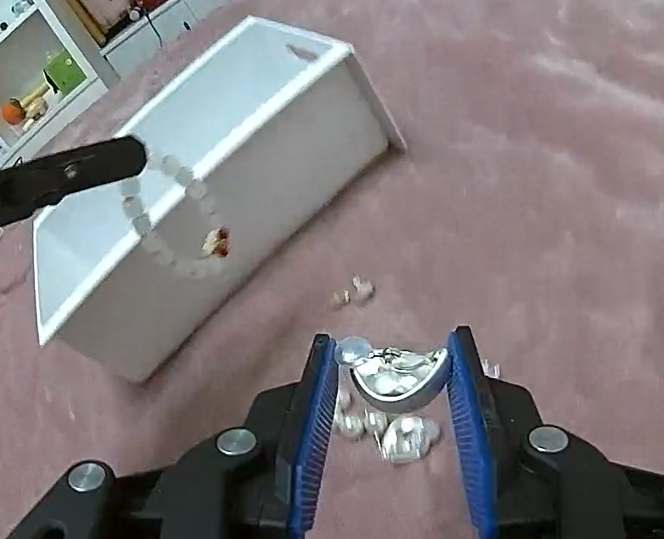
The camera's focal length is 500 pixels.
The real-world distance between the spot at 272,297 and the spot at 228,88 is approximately 9 in.
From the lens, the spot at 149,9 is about 63 in away.
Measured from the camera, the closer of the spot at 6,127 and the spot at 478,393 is the spot at 478,393.
